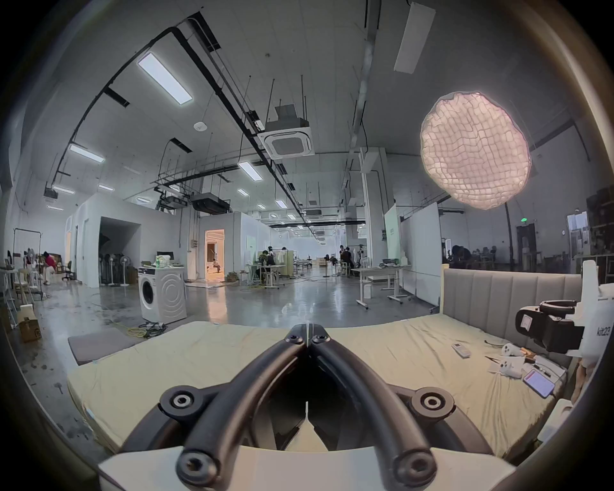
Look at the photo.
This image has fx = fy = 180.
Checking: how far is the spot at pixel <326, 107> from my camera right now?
13.6 ft
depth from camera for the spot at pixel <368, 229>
20.0 ft
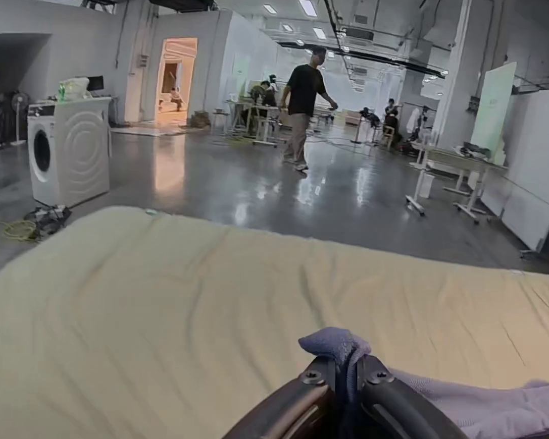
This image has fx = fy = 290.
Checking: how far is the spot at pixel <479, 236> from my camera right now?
7.6 ft
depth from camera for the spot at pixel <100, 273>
2.1 ft
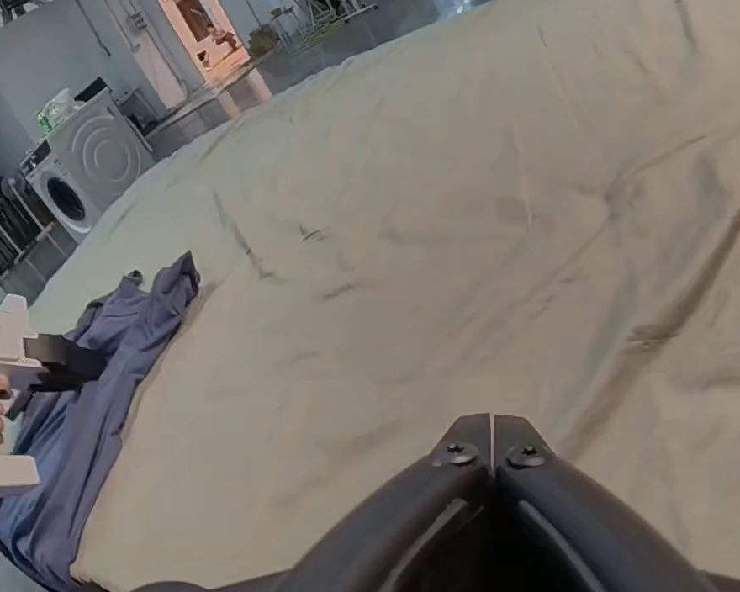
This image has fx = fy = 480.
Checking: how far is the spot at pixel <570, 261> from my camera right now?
1.0 ft
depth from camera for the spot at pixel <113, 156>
8.7 ft
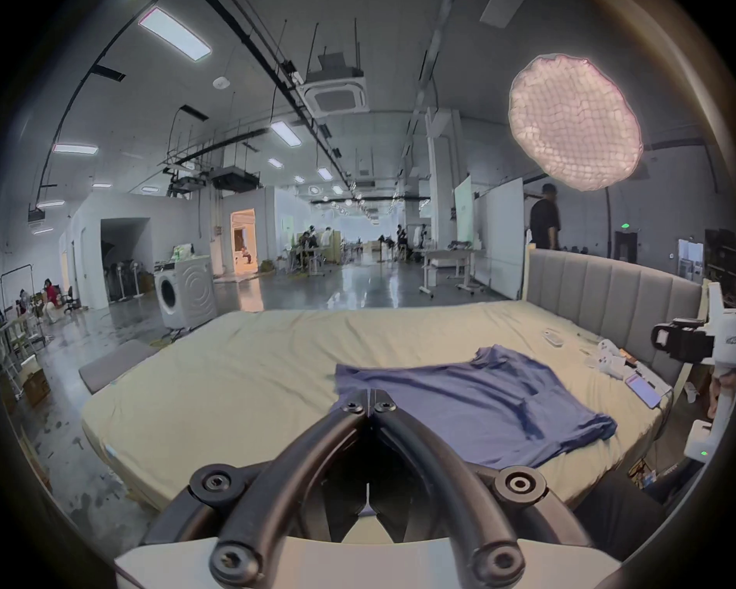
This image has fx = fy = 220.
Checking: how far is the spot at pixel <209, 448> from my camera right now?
1.0 ft
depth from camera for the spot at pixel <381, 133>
21.0 ft
